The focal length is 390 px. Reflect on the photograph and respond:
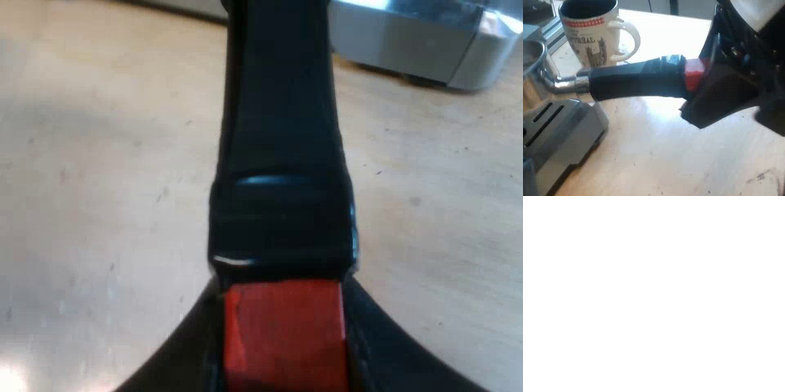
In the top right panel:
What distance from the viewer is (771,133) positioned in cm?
45.3

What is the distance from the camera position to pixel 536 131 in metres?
0.401

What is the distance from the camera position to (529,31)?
0.532m

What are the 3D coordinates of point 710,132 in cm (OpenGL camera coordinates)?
(6.6, -4.0, -46.2)

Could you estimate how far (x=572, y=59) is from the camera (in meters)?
0.612

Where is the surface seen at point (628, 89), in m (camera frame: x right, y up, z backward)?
(-0.019, 0.006, -0.293)

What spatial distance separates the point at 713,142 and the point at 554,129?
0.579 ft

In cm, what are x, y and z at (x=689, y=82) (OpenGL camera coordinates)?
(2.5, 1.1, -27.3)

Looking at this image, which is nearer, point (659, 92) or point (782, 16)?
point (782, 16)

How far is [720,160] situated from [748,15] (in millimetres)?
230

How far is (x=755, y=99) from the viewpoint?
24.8 centimetres

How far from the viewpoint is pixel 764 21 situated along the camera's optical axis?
223 mm

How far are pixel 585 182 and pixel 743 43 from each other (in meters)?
0.255

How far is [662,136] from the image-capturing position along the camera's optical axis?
18.30 inches

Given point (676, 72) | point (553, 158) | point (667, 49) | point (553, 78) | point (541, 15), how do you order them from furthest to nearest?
1. point (541, 15)
2. point (667, 49)
3. point (553, 158)
4. point (553, 78)
5. point (676, 72)

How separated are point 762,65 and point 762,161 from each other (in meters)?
0.221

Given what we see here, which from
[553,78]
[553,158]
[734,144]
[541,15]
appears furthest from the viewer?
[541,15]

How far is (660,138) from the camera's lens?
1.516ft

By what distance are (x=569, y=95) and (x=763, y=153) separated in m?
0.229

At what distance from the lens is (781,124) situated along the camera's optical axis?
218 millimetres

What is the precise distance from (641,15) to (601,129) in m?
0.323

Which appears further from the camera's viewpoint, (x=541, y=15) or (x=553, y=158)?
(x=541, y=15)

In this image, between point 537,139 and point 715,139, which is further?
point 715,139
